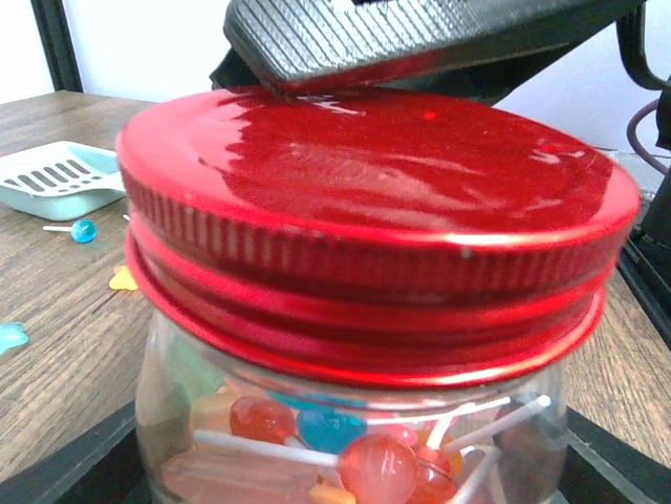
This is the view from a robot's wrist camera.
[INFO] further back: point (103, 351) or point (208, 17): Point (208, 17).
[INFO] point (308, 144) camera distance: 5.9 centimeters.
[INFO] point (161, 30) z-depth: 60.4 centimeters.
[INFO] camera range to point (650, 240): 29.6 centimeters.
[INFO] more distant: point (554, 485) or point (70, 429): Point (70, 429).
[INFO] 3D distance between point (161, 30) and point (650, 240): 66.4 centimeters.
